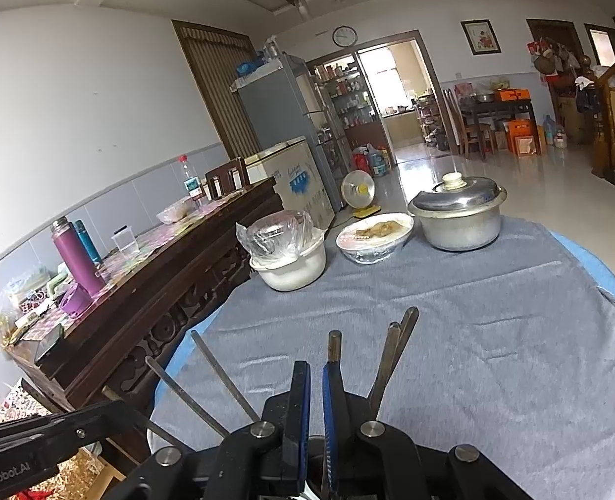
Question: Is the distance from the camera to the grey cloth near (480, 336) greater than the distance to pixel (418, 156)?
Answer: no

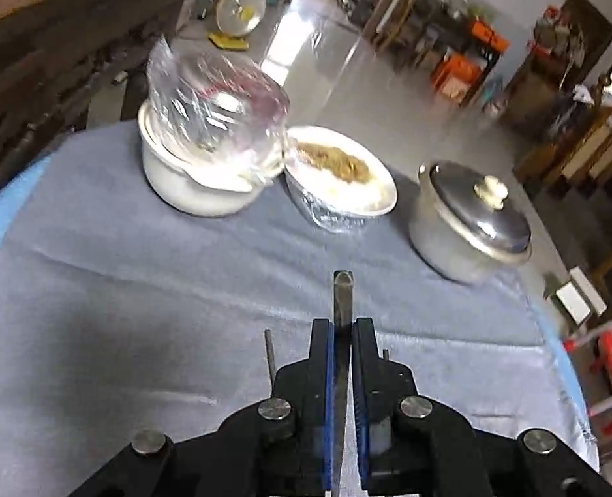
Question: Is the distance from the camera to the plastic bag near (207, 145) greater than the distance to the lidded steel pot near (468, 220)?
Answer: no

